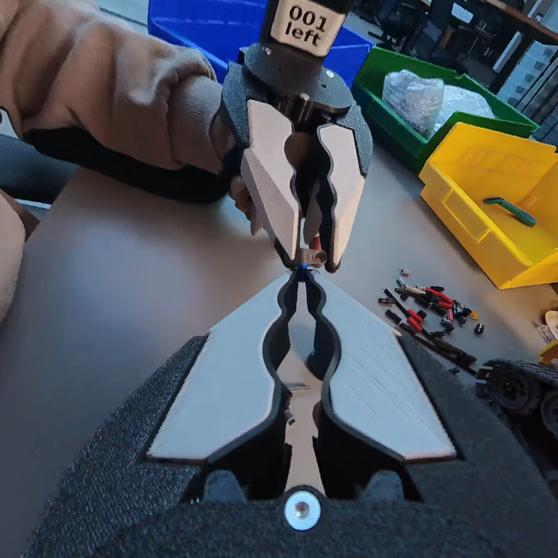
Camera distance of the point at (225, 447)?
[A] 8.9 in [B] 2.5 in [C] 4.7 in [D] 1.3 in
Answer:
[B]
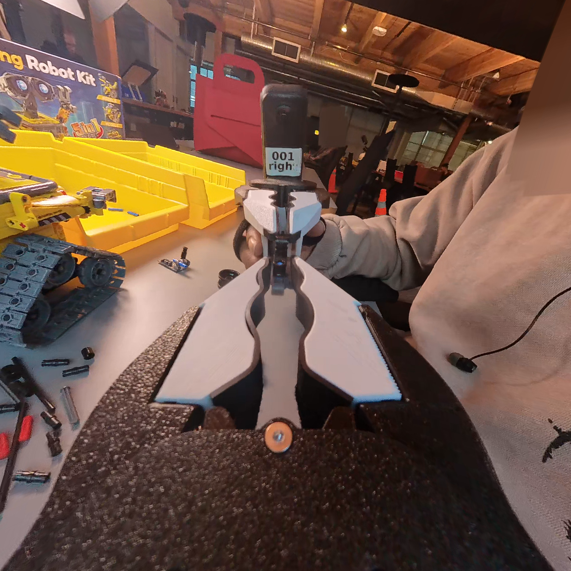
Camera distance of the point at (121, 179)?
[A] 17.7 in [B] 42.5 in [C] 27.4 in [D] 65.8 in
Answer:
[A]
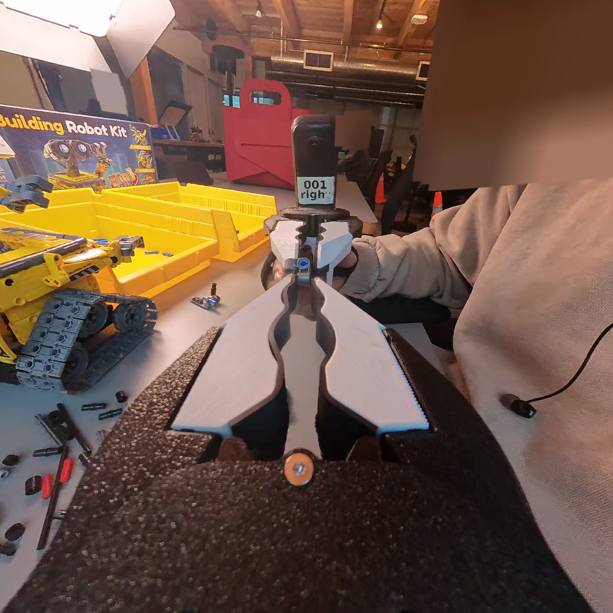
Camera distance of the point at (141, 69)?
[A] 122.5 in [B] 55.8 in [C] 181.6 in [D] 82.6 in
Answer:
[A]
